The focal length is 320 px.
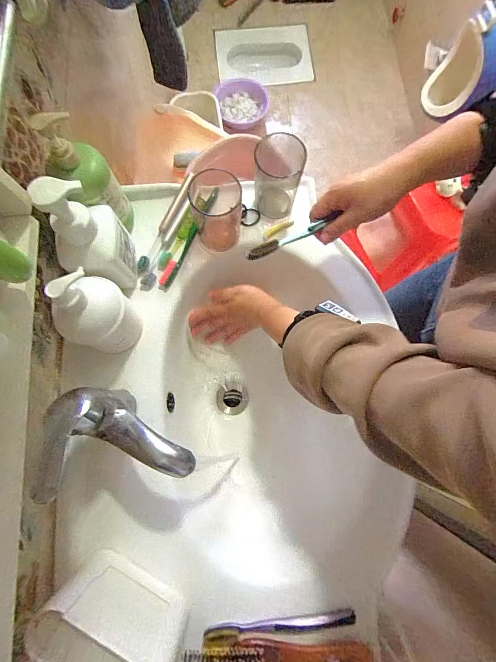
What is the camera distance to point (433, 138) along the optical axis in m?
0.314

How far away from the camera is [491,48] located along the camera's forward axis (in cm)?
87.5

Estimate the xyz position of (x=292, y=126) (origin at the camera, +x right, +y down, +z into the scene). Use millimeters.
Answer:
(195, -896, 1379)

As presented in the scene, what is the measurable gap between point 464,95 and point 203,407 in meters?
1.203

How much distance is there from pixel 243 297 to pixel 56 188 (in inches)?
10.48

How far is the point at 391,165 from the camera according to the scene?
332mm

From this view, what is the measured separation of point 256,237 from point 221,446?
34.5cm

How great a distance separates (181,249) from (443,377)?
377 millimetres

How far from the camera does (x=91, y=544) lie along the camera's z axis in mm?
374

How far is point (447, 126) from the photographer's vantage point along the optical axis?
1.021 feet

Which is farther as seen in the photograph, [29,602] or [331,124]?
[331,124]

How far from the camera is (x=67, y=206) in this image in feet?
1.086

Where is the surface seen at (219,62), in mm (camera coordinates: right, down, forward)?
(-137, -1290, 1515)

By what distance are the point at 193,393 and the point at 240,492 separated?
0.173 meters

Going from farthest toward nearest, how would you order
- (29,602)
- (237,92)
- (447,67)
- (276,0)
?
1. (276,0)
2. (237,92)
3. (447,67)
4. (29,602)

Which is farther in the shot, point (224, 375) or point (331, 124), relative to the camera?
point (331, 124)

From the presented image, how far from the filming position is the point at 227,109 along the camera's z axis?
134.5 cm

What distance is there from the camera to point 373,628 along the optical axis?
1.189 ft

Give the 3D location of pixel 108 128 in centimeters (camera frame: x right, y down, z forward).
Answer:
(-30.6, -44.5, 69.3)

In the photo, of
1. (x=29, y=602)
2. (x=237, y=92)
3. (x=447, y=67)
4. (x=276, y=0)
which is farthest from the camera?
(x=276, y=0)

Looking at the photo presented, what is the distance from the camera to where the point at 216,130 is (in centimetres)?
74.9

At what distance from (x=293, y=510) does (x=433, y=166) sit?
1.575 ft
